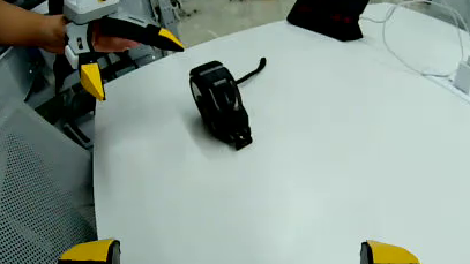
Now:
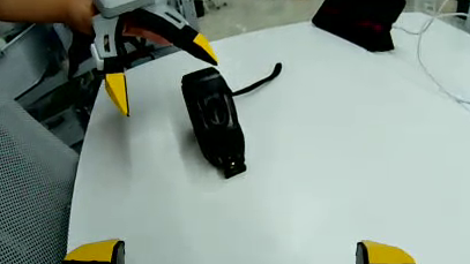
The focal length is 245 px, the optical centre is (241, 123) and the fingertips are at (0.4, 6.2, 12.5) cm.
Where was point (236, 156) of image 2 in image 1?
[243, 131]
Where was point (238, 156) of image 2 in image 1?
[245, 130]
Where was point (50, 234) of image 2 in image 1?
[75, 230]
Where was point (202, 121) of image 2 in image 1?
[214, 104]
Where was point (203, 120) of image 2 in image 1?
[215, 103]
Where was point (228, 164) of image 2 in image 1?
[237, 138]
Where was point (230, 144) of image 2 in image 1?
[237, 123]
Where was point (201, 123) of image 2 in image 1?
[213, 106]
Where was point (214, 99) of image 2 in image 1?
[223, 83]
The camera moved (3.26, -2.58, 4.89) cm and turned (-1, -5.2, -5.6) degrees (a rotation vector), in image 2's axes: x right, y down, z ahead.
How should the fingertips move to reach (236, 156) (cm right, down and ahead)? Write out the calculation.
Same point in image 1: (243, 131)
Lens distortion: small
Corrected for the turn = (243, 131) rotated by (1, 5.2, 5.6) degrees = (265, 128)
Disparity in x = 265 - 236 = 29 px
Pixels from centre = 265 - 241 = 24 px
Depth = (focal length * move right - pixels from centre * move ahead) / disparity = (245 * 3.26 - 24 * 4.89) / 29 = (798.7 - 117.36) / 29 = 681.34 / 29 = 23.5 cm
Right of the camera ~ -0.4 cm
Down from the camera ~ 3.3 cm
Offset = (right, down, depth) - fingertips = (-0.4, 3.3, 23.5) - (0.4, 6.2, 12.5) = (-0.8, -2.9, 11.0) cm
Is that point where the fingertips would close? no
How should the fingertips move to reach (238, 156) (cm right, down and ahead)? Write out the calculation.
Same point in image 1: (245, 130)
Lens distortion: small
Corrected for the turn = (245, 130) rotated by (1, 5.2, 5.6) degrees = (267, 127)
Disparity in x = 267 - 238 = 29 px
Pixels from centre = 267 - 241 = 26 px
Depth = (focal length * move right - pixels from centre * move ahead) / disparity = (245 * 3.26 - 26 * 4.89) / 29 = (798.7 - 127.14) / 29 = 671.56 / 29 = 23.2 cm
Right of the camera = (x - centre x) * depth / focal length = (238 - 241) * 23.2 / 245 = -0.3 cm
Down from the camera = (y - centre y) * depth / focal length = (156 - 123) * 23.2 / 245 = 3.1 cm
Offset = (right, down, depth) - fingertips = (-0.3, 3.1, 23.2) - (0.4, 6.2, 12.5) = (-0.7, -3.1, 10.7) cm
Is that point where the fingertips would close? no
